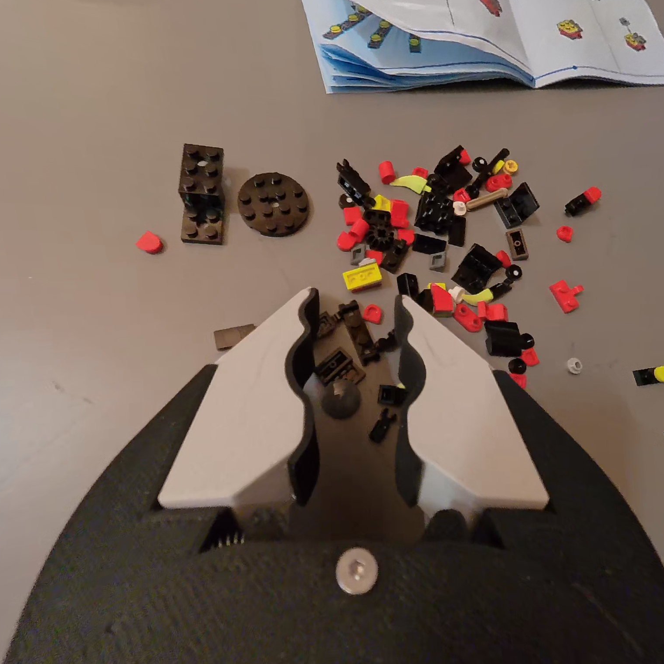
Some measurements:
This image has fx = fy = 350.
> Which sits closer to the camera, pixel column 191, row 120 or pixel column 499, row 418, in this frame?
Pixel column 499, row 418
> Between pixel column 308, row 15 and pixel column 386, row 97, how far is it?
About 0.064m
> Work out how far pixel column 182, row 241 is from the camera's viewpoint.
About 0.159m
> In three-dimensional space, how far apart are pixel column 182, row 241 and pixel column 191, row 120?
About 0.064m
